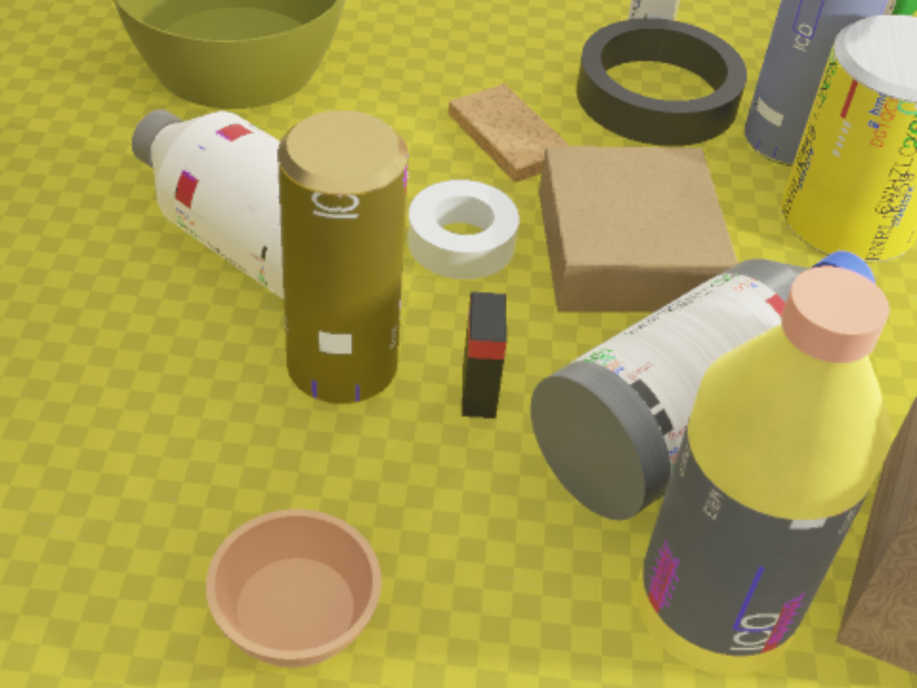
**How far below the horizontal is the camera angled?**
about 46 deg

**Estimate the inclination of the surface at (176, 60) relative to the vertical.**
about 15 deg

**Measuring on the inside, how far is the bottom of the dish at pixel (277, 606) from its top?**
about 2.0 cm

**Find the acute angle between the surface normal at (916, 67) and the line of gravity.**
about 0 deg

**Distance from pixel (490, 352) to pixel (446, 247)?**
about 10.2 cm

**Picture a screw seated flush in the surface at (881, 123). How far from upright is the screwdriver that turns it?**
about 90 deg

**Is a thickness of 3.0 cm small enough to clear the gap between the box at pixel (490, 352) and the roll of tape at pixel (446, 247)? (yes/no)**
yes

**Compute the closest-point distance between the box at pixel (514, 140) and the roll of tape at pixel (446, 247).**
about 3.1 cm

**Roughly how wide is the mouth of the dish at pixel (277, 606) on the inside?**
about 6.2 cm

